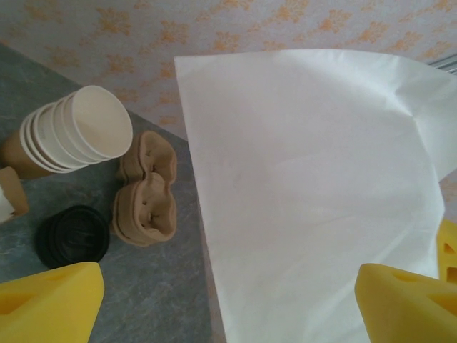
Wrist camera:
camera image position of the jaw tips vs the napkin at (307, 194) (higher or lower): lower
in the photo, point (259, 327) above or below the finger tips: below
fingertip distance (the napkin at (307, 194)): 8 centimeters
